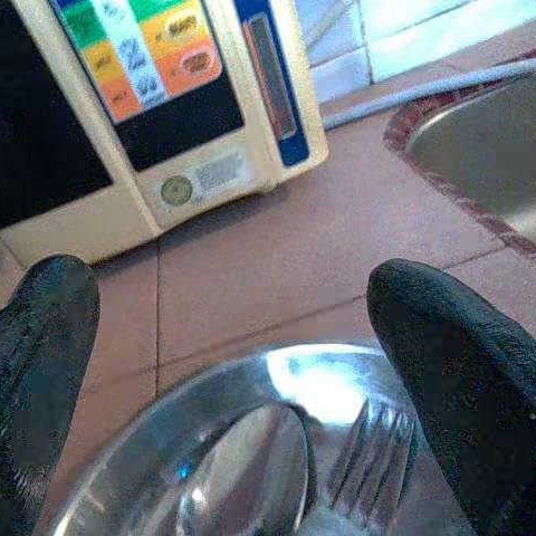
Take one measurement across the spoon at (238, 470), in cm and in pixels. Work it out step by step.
Physical size ≈ 4.0 cm
Edge pixels: (195, 470), (307, 470)
Size in the image = 307 − 195 = 112 px
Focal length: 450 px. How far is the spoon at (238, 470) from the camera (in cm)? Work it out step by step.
Distance = focal length × physical size / size in the image = 450 × 4.0 / 112 = 16.1 cm
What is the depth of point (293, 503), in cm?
14.9
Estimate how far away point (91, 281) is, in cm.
9.5
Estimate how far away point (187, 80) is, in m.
0.24
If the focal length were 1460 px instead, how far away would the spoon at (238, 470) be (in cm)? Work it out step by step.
Distance = focal length × physical size / size in the image = 1460 × 4.0 / 112 = 52.1 cm
